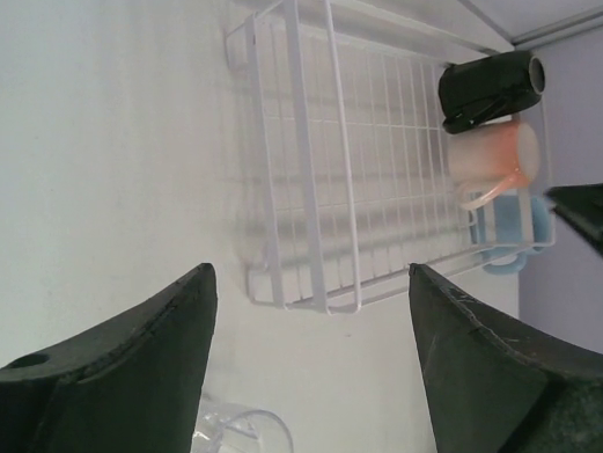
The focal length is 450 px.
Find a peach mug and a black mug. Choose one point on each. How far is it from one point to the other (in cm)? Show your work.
Peach mug: at (501, 159), depth ~ 54.7 cm
Black mug: at (490, 89), depth ~ 54.6 cm
Offset across the image ~ 8.6 cm
Depth offset = 54.7 - 54.6 = 0.1 cm
Total distance = sqrt(offset across the image**2 + depth offset**2) = sqrt(8.6**2 + 0.1**2) = 8.6 cm
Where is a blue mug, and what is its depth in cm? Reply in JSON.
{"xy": [513, 229], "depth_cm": 64.1}
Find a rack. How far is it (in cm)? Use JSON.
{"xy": [325, 161], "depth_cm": 50.5}
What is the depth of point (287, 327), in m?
0.454
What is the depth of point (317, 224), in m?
0.348
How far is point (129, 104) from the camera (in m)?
0.360
